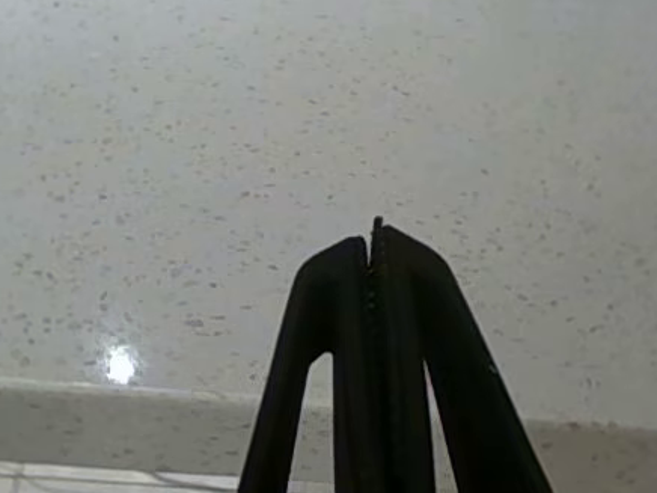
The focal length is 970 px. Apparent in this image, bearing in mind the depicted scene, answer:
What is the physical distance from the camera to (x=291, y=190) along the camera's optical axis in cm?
38.9

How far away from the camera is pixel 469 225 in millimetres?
387

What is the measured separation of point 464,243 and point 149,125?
14.2 centimetres

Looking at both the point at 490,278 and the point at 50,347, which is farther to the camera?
the point at 490,278

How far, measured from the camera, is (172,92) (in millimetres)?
434

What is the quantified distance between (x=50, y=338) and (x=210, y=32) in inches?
8.49

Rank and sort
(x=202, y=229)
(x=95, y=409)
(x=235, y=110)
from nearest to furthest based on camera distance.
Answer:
(x=95, y=409)
(x=202, y=229)
(x=235, y=110)

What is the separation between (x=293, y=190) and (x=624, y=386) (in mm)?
147

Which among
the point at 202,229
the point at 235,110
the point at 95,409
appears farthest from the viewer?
the point at 235,110

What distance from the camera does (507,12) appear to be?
532 mm

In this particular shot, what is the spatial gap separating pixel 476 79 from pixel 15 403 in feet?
0.906

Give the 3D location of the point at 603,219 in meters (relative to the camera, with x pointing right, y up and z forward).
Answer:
(0.112, 0.011, 0.401)

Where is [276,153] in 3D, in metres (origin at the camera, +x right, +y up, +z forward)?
(-0.022, 0.039, 0.408)

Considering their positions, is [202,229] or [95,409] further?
[202,229]

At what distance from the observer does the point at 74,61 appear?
44.5 cm

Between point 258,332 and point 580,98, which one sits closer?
point 258,332

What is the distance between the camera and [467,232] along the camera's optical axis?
1.259ft

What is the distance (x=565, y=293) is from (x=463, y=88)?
14.0 cm

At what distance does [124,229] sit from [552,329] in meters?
0.160

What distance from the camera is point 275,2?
1.677 ft

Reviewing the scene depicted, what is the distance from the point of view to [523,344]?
340 mm

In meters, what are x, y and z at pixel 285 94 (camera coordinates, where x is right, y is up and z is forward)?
(-0.020, 0.069, 0.445)

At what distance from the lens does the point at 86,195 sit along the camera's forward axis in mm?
372
